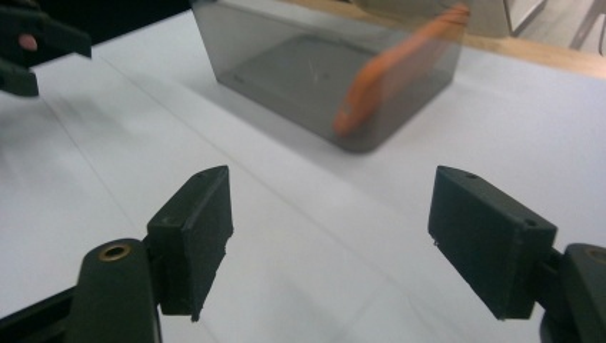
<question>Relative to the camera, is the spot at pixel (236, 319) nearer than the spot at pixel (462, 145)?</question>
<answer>yep</answer>
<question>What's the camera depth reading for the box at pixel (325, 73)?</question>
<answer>About 0.220 m.</answer>
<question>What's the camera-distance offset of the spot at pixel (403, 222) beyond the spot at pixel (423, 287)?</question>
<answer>I'd say 0.032 m.</answer>
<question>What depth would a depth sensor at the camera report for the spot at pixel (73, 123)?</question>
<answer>Its depth is about 0.337 m.</answer>
